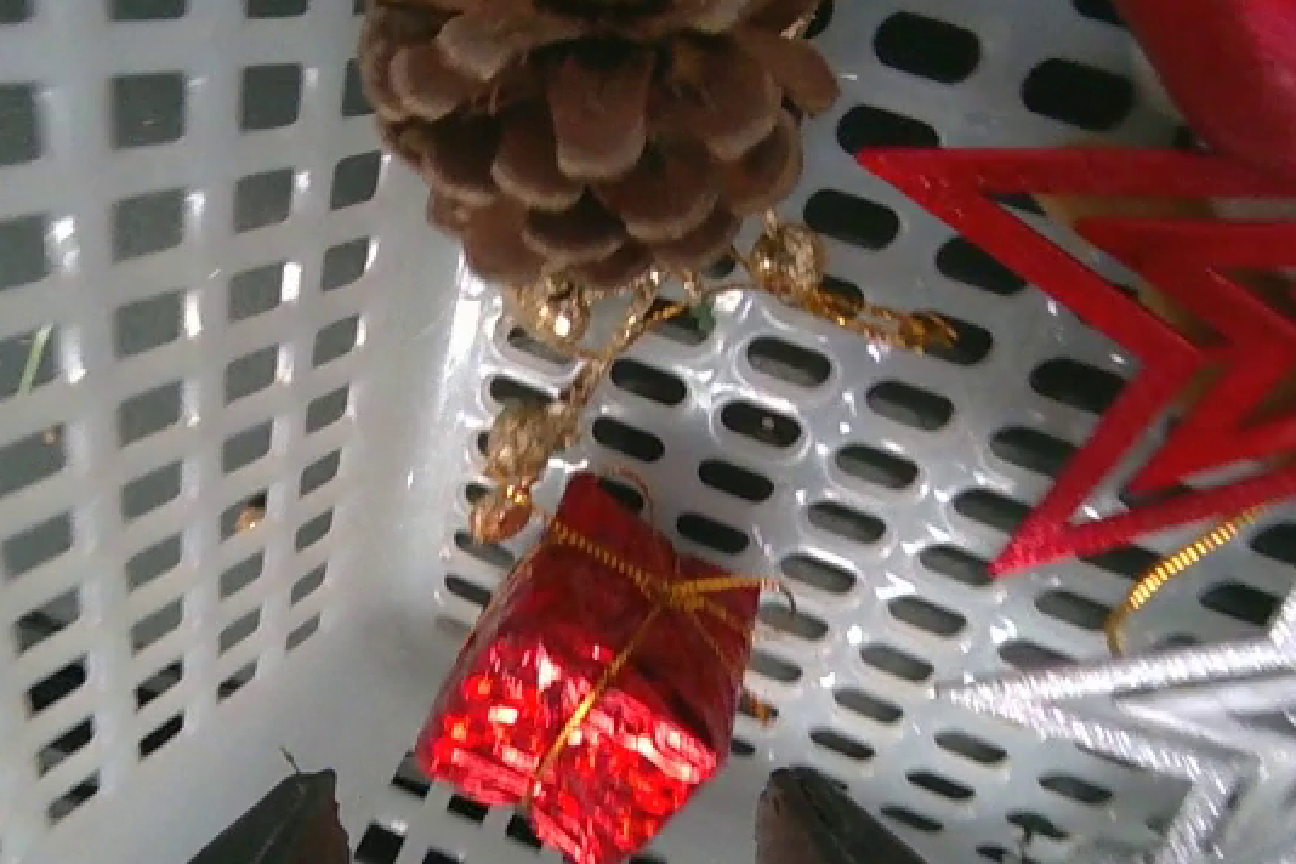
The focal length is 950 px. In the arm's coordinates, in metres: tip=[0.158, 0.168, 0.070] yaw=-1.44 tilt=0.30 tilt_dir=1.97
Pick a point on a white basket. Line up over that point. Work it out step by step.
White basket: at (379, 705)
Spot straight below the gripper: (597, 702)
Gap right in the picture ~ -0.043 m
Gap up in the picture ~ -0.037 m
Picture right, in the arm's axes = (cos(yaw), sin(yaw)) = (cos(-1.44), sin(-1.44)) = (0.130, -0.991)
Picture up, in the arm's axes = (-sin(yaw), cos(yaw)) = (0.991, 0.130)
Move = gap right * picture right + gap up * picture up = -0.043 * (0.130, -0.991) + (-0.037) * (0.991, 0.130) = (-0.042, 0.038) m
Goal = tip + move = (0.158, 0.168) + (-0.042, 0.038) = (0.116, 0.206) m
Distance to move = sqrt((-0.042)**2 + 0.038**2) = 0.057 m
Already lined up (within 0.02 m)? 0.057 >= 0.02, so no
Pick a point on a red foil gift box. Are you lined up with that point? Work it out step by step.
Red foil gift box: at (586, 680)
Spot straight below the gripper: (597, 702)
Gap right in the picture ~ -0.002 m
Gap up in the picture ~ 0.002 m
Picture right, in the arm's axes = (cos(yaw), sin(yaw)) = (cos(-1.44), sin(-1.44)) = (0.130, -0.991)
Picture up, in the arm's axes = (-sin(yaw), cos(yaw)) = (0.991, 0.130)
Move = gap right * picture right + gap up * picture up = -0.002 * (0.130, -0.991) + 0.002 * (0.991, 0.130) = (0.002, 0.002) m
Goal = tip + move = (0.158, 0.168) + (0.002, 0.002) = (0.160, 0.170) m
Distance to move = sqrt(0.002**2 + 0.002**2) = 0.003 m
Lined up (within 0.02 m)? 0.003 < 0.02, so yes
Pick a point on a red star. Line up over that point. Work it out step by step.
Red star: at (1156, 340)
Spot straight below the gripper: (597, 702)
Gap right in the picture ~ 0.050 m
Gap up in the picture ~ 0.042 m
Picture right, in the arm's axes = (cos(yaw), sin(yaw)) = (cos(-1.44), sin(-1.44)) = (0.130, -0.991)
Picture up, in the arm's axes = (-sin(yaw), cos(yaw)) = (0.991, 0.130)
Move = gap right * picture right + gap up * picture up = 0.050 * (0.130, -0.991) + 0.042 * (0.991, 0.130) = (0.048, -0.044) m
Goal = tip + move = (0.158, 0.168) + (0.048, -0.044) = (0.206, 0.124) m
Distance to move = sqrt(0.048**2 + (-0.044)**2) = 0.065 m
Already lined up (within 0.02 m)? 0.065 >= 0.02, so no
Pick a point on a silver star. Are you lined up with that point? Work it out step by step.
Silver star: at (1192, 753)
Spot straight below the gripper: (597, 702)
Gap right in the picture ~ 0.070 m
Gap up in the picture ~ -0.010 m
Picture right, in the arm's axes = (cos(yaw), sin(yaw)) = (cos(-1.44), sin(-1.44)) = (0.130, -0.991)
Picture up, in the arm's axes = (-sin(yaw), cos(yaw)) = (0.991, 0.130)
Move = gap right * picture right + gap up * picture up = 0.070 * (0.130, -0.991) + (-0.010) * (0.991, 0.130) = (-0.001, -0.071) m
Goal = tip + move = (0.158, 0.168) + (-0.001, -0.071) = (0.157, 0.097) m
Distance to move = sqrt((-0.001)**2 + (-0.071)**2) = 0.071 m
Lined up (within 0.02 m)? 0.071 >= 0.02, so no
